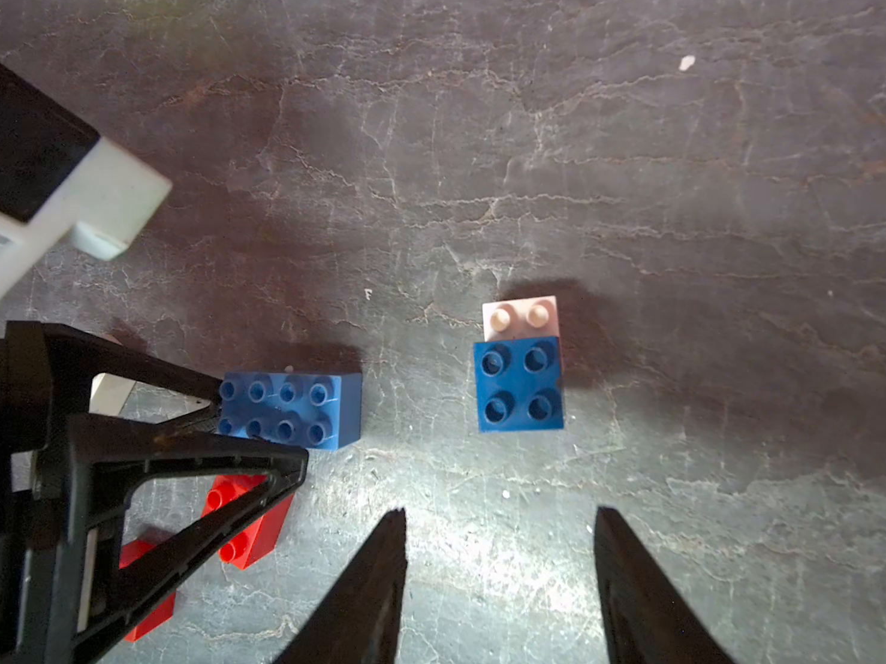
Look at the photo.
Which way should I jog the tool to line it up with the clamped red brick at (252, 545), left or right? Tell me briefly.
Left, I think.

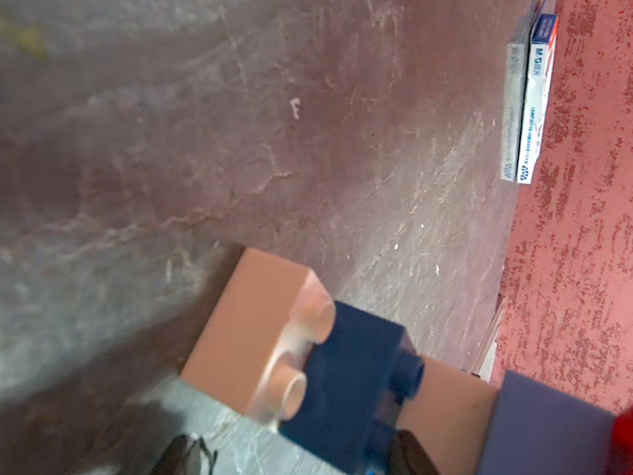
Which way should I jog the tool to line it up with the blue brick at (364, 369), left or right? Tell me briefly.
Right, I think.

